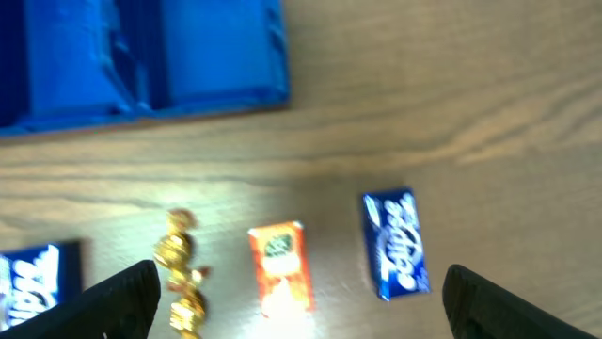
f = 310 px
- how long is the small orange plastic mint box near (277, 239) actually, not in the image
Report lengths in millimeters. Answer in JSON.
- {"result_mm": 65}
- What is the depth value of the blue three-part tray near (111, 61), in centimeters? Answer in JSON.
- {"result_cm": 16.7}
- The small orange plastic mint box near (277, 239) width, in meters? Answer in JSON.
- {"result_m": 0.037}
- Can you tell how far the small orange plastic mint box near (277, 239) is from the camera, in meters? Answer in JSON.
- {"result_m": 0.221}
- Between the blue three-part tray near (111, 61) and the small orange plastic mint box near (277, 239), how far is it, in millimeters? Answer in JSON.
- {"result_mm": 151}
